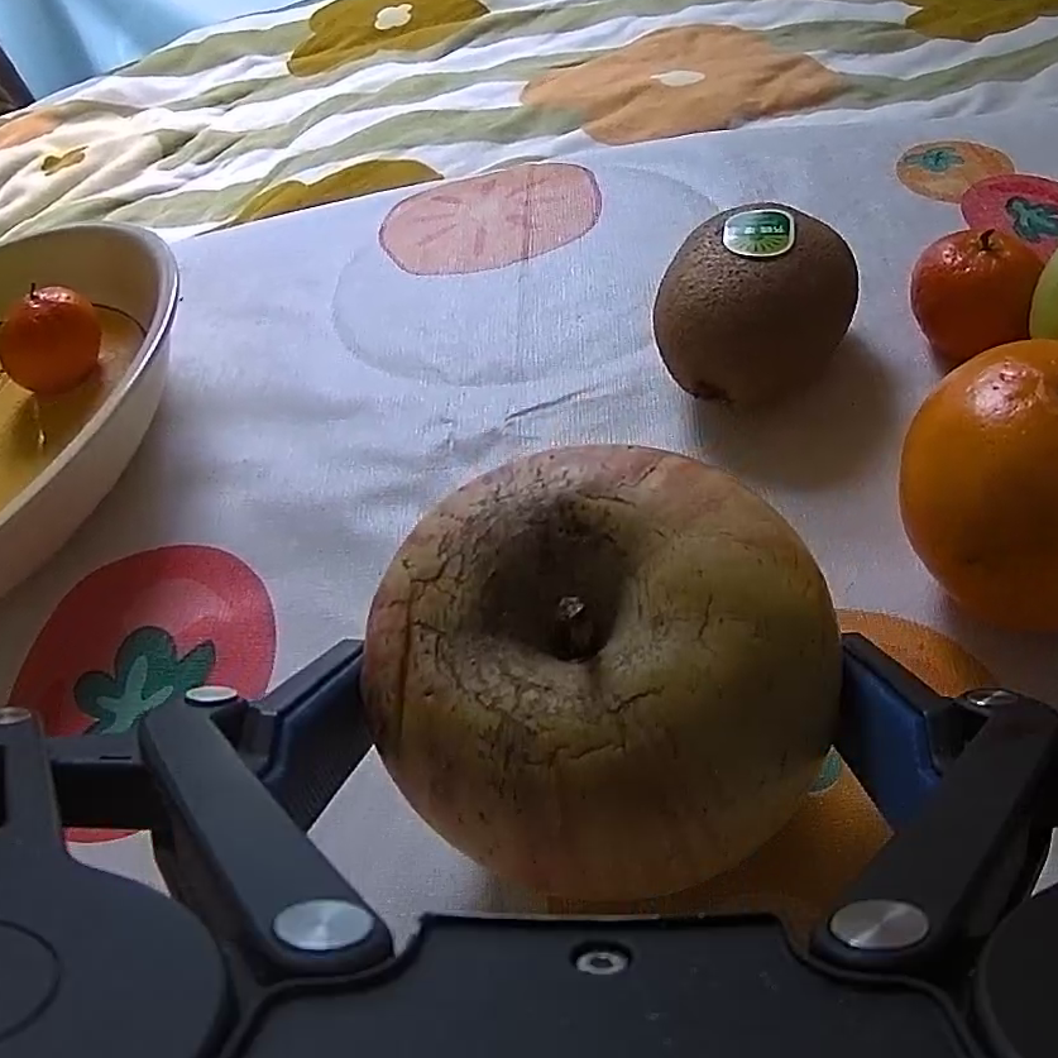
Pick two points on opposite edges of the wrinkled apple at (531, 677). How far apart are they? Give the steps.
Actual size: about 6.4 cm
Edge pixels: (361, 687), (841, 659)
Size in the image = sqrt((841 - 361)^2 + (687 - 659)^2) = 481 px
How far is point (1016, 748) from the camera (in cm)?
8.5
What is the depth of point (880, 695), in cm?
11.3
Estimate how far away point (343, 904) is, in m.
0.06
